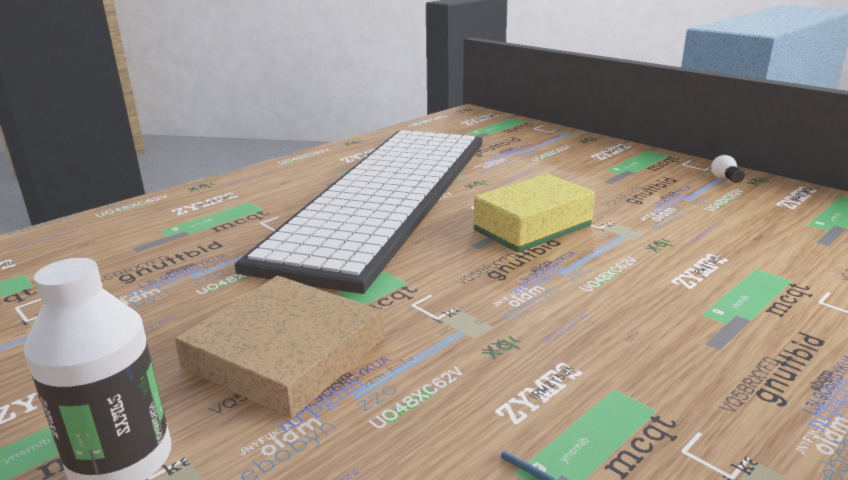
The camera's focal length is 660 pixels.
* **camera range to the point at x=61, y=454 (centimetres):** 38
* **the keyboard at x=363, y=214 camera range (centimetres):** 69
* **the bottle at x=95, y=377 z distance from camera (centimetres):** 35
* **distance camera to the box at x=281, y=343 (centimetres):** 47
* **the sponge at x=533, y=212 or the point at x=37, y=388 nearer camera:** point at x=37, y=388
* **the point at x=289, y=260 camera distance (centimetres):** 60
